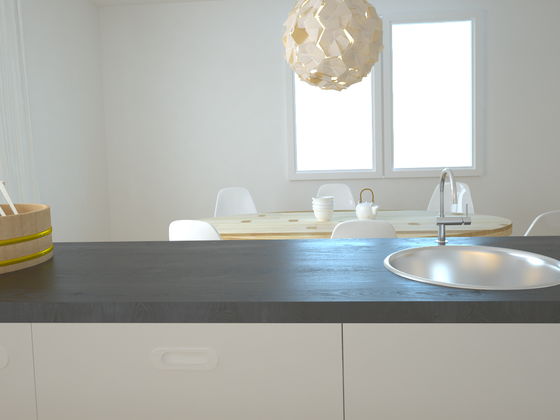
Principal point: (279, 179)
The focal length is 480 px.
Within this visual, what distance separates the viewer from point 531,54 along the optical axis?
461cm

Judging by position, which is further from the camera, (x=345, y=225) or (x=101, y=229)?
(x=101, y=229)

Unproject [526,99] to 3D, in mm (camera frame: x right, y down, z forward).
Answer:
(2371, -765, 4647)

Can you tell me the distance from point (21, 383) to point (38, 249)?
15.7 inches

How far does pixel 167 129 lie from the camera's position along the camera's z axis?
4.95 m

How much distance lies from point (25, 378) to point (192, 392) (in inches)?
13.1

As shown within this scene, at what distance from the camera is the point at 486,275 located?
127 cm

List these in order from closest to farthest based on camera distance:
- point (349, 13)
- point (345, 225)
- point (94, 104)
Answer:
point (345, 225)
point (349, 13)
point (94, 104)

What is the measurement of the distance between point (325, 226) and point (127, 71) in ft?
9.81

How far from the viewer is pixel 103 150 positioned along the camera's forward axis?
4.95 metres

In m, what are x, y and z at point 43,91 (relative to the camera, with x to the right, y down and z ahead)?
(-1.90, -0.71, 3.89)

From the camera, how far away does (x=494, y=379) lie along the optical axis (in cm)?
87

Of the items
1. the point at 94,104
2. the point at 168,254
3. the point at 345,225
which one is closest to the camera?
the point at 168,254

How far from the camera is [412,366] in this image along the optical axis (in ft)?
2.90

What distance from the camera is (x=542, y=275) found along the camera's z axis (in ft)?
3.78

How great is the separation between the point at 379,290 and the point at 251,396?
32 cm

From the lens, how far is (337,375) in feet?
2.94

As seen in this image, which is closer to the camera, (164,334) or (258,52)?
(164,334)

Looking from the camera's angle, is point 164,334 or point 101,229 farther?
point 101,229

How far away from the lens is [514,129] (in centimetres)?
468

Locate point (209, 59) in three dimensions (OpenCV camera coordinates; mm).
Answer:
(-706, -1201, 4863)

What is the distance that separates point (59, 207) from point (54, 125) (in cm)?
69

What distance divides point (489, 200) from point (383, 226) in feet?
9.99
